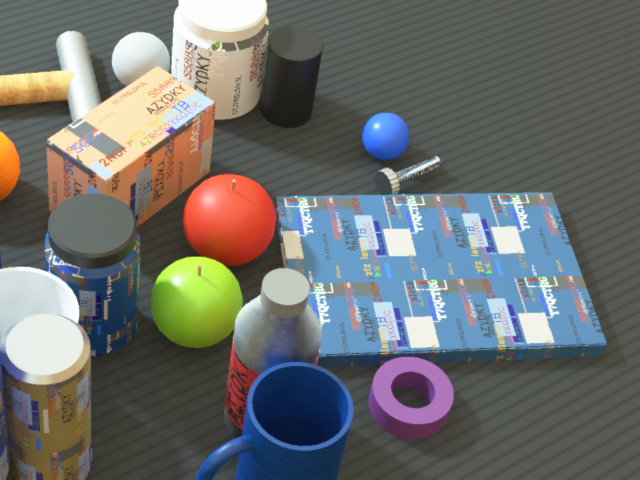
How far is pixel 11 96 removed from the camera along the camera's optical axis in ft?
3.491

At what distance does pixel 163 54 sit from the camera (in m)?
1.089

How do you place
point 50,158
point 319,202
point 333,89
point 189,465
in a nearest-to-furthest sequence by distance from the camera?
point 189,465, point 50,158, point 319,202, point 333,89

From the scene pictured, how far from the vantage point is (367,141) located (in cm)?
107.4

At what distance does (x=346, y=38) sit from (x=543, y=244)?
0.985ft

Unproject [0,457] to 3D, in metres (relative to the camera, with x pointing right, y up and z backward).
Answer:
(-0.193, -0.132, -0.773)

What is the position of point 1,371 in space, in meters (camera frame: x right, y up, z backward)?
(-0.184, -0.076, -0.736)

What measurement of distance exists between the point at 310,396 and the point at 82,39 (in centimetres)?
44.6

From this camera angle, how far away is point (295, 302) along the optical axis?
0.791m

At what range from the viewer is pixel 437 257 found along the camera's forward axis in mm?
1005

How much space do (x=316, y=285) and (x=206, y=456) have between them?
0.167 meters

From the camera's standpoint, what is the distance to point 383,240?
101.0 centimetres

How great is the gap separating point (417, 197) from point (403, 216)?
0.026m

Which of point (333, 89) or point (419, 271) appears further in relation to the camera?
point (333, 89)

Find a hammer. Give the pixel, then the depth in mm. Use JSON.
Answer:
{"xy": [58, 83], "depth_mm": 1073}

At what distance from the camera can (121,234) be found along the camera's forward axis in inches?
33.48

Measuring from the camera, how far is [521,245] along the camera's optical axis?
102.6cm

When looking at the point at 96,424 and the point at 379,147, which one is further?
the point at 379,147
